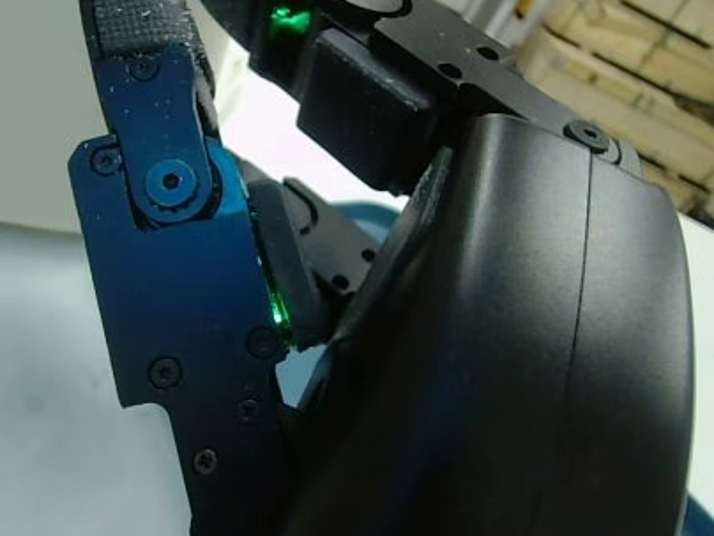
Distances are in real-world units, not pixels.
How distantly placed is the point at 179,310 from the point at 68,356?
12.1cm

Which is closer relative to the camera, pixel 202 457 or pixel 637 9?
pixel 202 457

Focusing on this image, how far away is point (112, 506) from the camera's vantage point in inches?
5.54

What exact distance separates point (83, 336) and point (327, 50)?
13.5 cm

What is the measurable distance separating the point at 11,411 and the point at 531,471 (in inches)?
5.86

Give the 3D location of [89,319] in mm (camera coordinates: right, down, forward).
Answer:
(-92, 18, 177)

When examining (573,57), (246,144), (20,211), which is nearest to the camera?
(20,211)

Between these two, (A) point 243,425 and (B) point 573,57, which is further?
(B) point 573,57

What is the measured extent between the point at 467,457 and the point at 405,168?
0.054m

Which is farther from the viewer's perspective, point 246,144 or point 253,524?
point 246,144

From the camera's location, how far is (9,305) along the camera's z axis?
6.52 inches

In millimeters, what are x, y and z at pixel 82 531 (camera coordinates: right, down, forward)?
(-70, 67, 133)

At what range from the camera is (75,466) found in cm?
14.3

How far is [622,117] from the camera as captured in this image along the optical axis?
111.79 inches

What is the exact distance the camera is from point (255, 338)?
6.9 centimetres

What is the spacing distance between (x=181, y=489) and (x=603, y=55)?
3.246 meters

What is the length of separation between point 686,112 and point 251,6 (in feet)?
10.648

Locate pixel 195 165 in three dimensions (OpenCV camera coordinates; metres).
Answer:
(-0.021, -0.013, 0.067)

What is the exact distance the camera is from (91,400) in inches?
6.20

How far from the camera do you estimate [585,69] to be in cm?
275.8

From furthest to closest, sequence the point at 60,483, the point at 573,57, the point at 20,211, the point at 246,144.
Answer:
the point at 573,57
the point at 246,144
the point at 20,211
the point at 60,483

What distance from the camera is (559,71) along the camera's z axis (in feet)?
9.127

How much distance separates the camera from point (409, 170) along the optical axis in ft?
0.300
